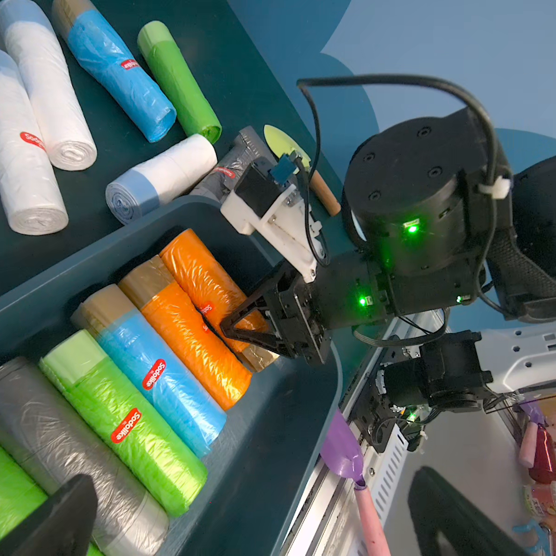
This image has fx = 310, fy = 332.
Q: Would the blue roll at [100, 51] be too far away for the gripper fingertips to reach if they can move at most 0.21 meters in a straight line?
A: yep
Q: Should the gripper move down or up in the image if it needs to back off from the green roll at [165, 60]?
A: down
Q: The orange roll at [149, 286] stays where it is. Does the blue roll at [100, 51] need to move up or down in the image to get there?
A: down
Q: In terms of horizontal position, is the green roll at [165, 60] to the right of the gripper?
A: nope
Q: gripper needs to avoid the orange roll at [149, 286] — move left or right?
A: right
